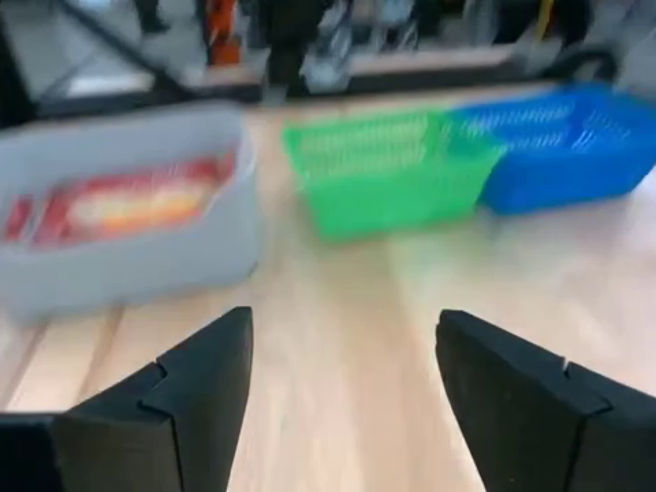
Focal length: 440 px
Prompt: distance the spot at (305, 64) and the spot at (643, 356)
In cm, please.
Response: About 50.3 centimeters.

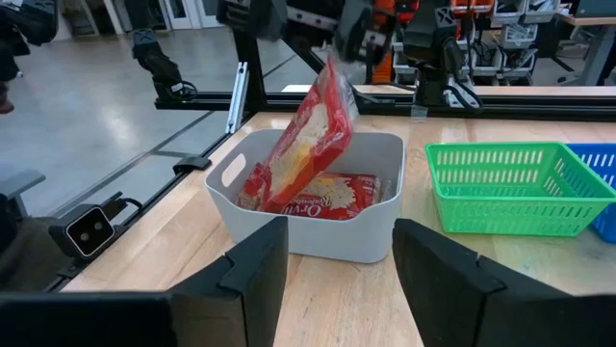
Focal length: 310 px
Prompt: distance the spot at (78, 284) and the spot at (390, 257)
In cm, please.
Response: About 32.3 centimeters.

